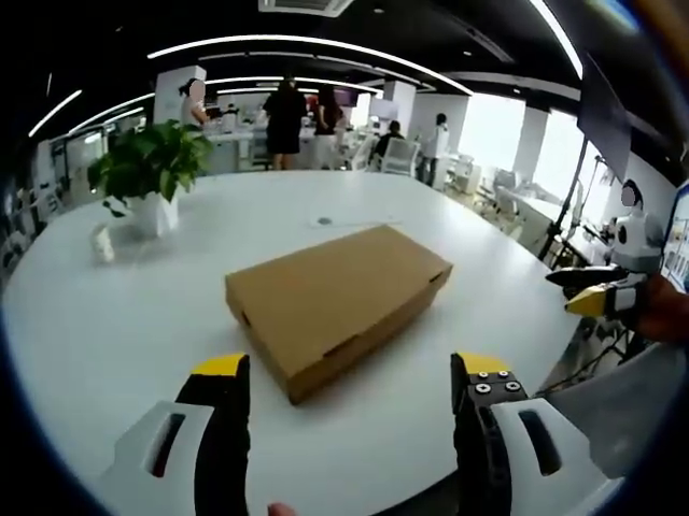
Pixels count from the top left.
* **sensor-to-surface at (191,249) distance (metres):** 0.41
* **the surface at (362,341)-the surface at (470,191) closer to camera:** surface at (362,341)
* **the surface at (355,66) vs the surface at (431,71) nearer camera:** surface at (431,71)
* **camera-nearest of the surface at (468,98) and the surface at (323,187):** surface at (323,187)
